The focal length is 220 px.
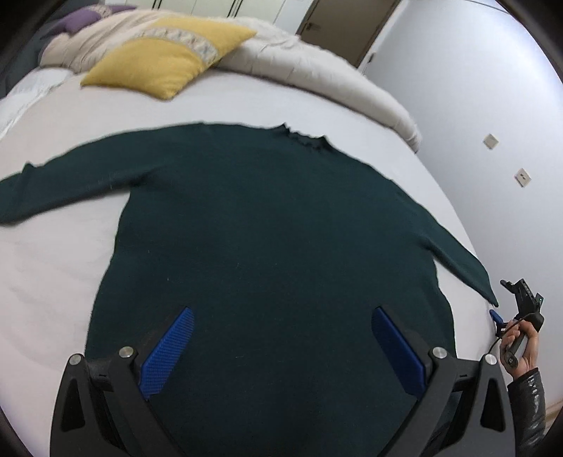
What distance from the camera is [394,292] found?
0.253 meters

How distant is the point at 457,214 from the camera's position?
1028 mm

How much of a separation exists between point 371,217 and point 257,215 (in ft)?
0.607

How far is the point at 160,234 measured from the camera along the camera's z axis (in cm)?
18.8

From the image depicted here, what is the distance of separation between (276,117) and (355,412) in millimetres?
542

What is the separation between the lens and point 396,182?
0.458 m

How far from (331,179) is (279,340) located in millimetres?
263

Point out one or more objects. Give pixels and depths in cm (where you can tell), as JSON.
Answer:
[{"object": "sweater", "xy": [274, 246], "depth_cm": 22.9}, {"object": "bed", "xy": [53, 274]}]

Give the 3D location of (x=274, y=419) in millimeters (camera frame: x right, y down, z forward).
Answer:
(-6, 145, 133)

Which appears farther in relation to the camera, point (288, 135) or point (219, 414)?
point (288, 135)

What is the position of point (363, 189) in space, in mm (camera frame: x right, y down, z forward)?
(144, -96, 357)

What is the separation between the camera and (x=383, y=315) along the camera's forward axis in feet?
0.324

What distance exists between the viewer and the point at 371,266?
0.262 m

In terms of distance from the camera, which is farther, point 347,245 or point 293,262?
point 347,245

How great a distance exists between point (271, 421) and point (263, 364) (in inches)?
2.10

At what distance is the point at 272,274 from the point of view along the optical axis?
8.29 inches

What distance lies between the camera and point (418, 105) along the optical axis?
50.19 inches

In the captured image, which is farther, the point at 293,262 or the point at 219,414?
the point at 293,262
